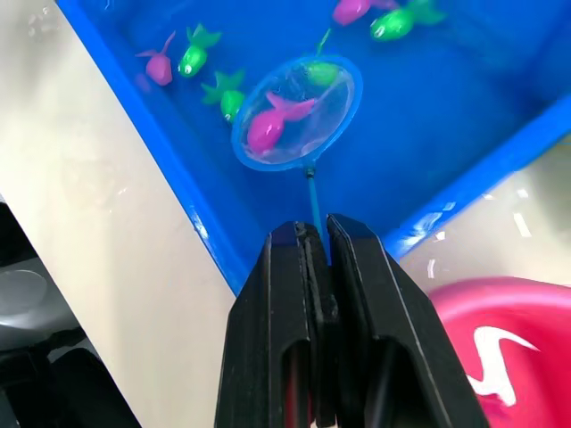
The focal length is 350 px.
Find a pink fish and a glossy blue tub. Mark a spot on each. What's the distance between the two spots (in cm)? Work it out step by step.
Pink fish: pixel (266, 127), depth ≈ 17.8 cm
Glossy blue tub: pixel (465, 102), depth ≈ 18.5 cm
Gap across the image ≈ 10.7 cm
Depth gap = 18.5 - 17.8 = 0.7 cm
Total distance = √(gap across the image² + depth gap²) = √(10.7² + 0.7²) = 10.7 cm
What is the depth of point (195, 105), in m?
0.225
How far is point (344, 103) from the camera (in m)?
0.168
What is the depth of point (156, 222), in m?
0.234
